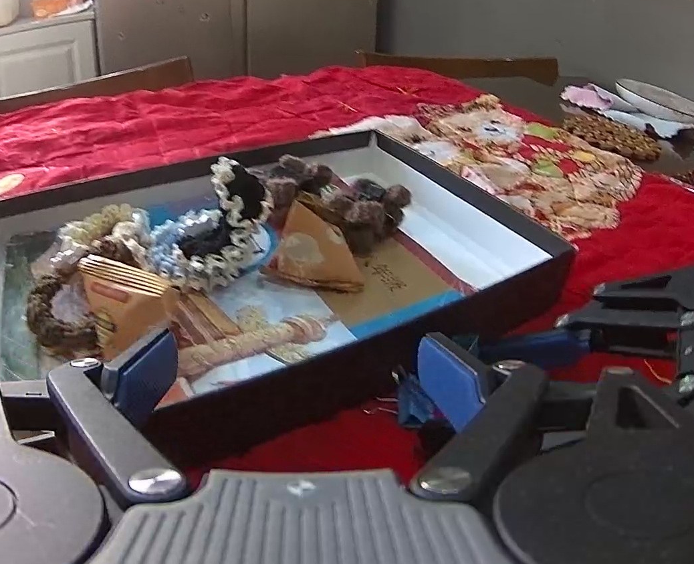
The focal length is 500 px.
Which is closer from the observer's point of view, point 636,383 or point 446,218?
point 636,383

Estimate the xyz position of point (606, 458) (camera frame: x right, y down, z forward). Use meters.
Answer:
(0.040, 0.028, 0.065)

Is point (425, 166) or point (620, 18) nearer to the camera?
point (425, 166)

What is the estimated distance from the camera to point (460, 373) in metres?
0.11

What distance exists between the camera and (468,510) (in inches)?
2.32

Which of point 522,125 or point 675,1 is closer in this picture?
point 522,125

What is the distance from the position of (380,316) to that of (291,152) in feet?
0.57

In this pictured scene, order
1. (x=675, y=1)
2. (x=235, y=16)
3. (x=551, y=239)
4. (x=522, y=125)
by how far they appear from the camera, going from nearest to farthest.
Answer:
(x=551, y=239), (x=522, y=125), (x=675, y=1), (x=235, y=16)

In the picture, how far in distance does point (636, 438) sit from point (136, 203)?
0.34 m

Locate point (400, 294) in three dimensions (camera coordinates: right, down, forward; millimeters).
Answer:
(30, 7, 283)

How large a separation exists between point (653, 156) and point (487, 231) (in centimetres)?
41.8

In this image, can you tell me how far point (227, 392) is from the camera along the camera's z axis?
17.3 centimetres

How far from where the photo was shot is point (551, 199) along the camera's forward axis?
408 millimetres

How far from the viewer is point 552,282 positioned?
26.8 centimetres

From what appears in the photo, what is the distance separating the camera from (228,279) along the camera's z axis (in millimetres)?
278

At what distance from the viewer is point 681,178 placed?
1.677ft

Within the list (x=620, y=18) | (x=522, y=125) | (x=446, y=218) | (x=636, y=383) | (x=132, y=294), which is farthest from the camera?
(x=620, y=18)

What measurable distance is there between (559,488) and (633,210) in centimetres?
42.6

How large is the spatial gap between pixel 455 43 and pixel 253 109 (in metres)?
1.02

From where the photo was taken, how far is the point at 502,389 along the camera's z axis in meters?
0.10

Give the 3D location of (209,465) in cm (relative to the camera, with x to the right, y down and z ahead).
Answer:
(-5.4, 7.7, 18.9)

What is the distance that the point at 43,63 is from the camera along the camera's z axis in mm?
1363

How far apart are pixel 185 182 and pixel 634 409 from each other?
32.5 centimetres
